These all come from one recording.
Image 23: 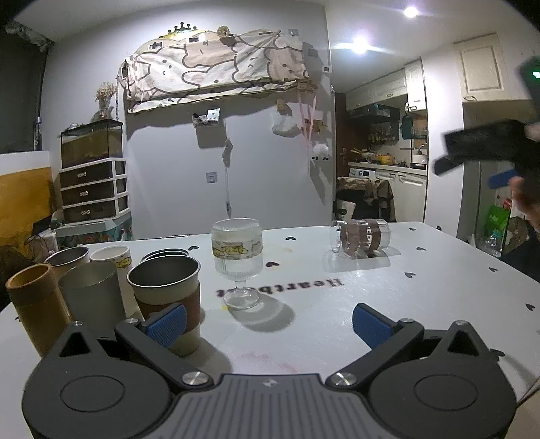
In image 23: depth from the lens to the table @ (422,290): 387 mm
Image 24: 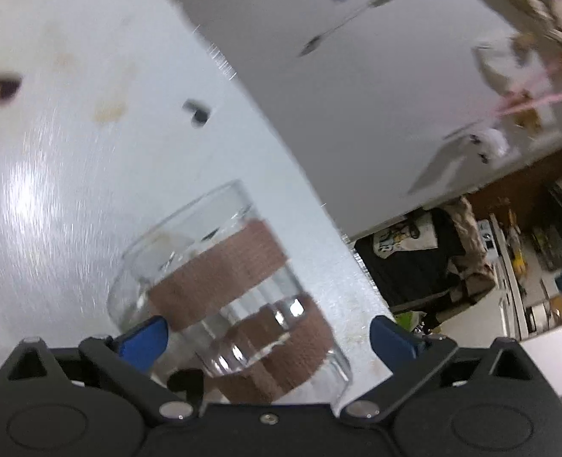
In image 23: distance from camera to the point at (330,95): 1190 mm
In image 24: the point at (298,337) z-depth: 147 mm
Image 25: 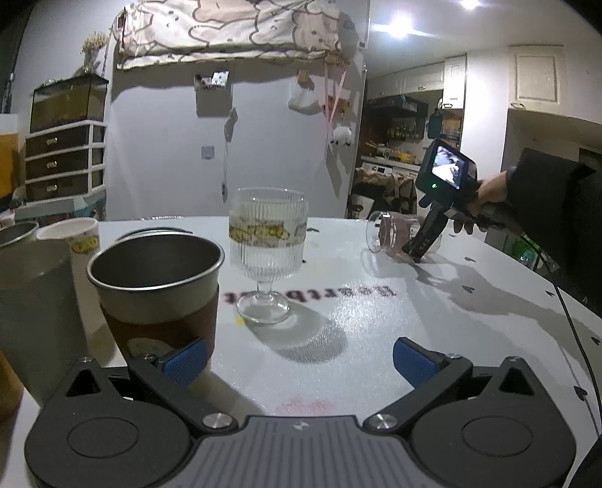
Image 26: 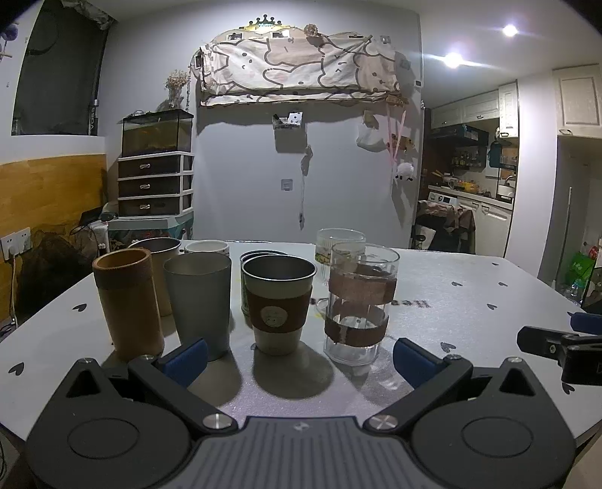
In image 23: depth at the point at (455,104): 1276 mm
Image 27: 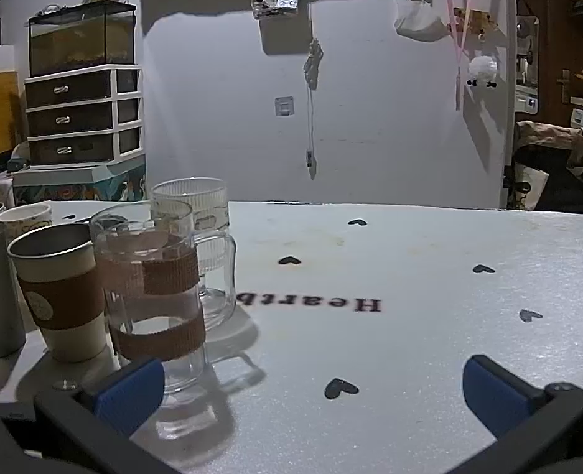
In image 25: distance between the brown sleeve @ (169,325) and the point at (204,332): 28 mm
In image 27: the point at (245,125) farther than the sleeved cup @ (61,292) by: 1065 mm
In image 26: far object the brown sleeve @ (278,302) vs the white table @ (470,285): The white table
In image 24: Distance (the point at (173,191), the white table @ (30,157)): 106 mm
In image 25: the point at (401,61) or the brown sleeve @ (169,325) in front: The brown sleeve @ (169,325)
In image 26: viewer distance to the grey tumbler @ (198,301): 273 mm
